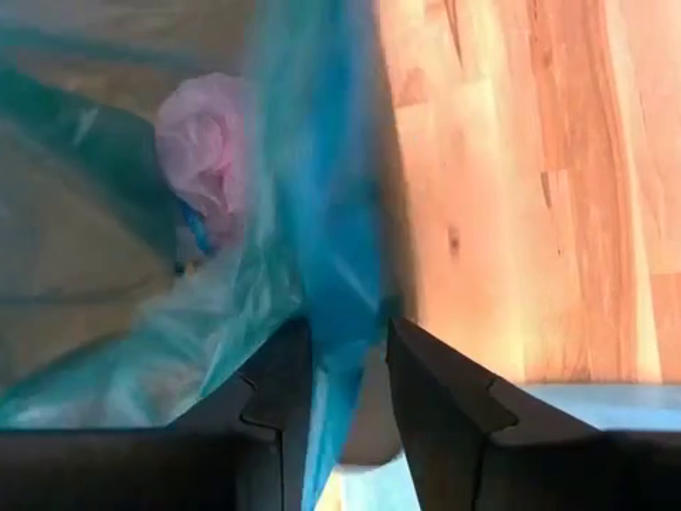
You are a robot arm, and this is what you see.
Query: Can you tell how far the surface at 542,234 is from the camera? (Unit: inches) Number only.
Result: 13.6
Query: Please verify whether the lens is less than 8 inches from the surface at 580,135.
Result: No
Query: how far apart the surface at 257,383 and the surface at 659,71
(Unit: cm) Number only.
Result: 38.6
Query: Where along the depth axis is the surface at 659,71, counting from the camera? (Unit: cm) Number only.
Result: 33.5
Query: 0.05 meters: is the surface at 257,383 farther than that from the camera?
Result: Yes
